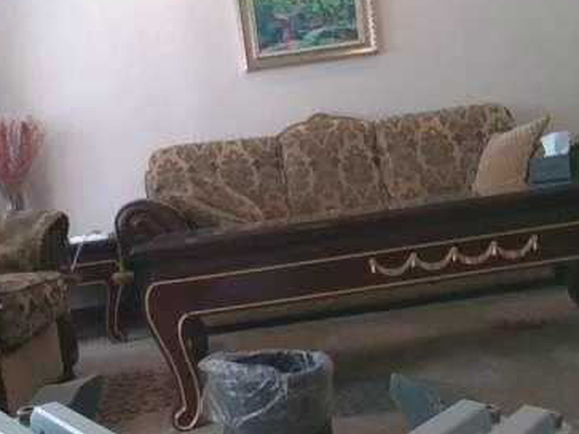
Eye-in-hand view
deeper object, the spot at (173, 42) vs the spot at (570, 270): spot at (173, 42)
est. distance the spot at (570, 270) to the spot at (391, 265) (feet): 4
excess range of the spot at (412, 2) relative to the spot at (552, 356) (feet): 6
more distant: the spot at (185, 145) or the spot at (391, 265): spot at (185, 145)
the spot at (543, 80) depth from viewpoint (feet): 13
